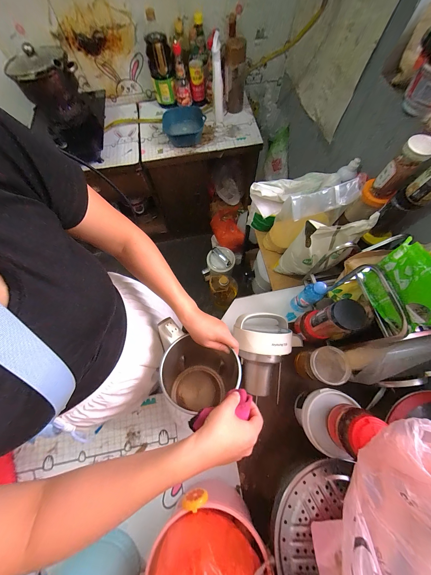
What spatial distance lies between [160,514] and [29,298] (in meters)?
0.622

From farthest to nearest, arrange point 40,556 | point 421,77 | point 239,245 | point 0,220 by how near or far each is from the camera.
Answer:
point 239,245
point 421,77
point 40,556
point 0,220

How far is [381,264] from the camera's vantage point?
0.388 meters

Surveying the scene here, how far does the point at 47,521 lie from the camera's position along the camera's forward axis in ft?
0.710

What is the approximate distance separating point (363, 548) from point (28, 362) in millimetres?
434

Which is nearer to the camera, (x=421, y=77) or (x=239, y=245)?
(x=421, y=77)

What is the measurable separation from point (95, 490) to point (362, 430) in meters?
0.411

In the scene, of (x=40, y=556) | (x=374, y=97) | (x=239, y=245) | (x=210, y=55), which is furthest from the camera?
(x=239, y=245)

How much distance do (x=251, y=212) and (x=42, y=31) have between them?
1187 mm

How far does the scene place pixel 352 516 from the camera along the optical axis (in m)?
0.272

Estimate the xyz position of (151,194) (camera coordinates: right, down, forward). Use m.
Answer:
(-0.368, -0.535, 1.170)

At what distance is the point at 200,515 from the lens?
392 mm

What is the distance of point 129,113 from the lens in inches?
43.85

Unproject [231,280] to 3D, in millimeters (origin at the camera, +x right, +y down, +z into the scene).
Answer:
(98, -40, 1223)

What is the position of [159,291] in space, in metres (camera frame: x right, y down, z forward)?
(-0.108, 0.008, 0.394)

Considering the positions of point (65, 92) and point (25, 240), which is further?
point (65, 92)

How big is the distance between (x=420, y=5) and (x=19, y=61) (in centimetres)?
132.6

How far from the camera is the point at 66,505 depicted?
0.738 ft

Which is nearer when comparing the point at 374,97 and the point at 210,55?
the point at 374,97

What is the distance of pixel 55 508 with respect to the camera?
0.729 ft

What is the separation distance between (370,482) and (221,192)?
1452mm

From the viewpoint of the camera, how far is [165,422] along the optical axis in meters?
0.564

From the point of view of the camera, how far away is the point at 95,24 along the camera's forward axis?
0.843m
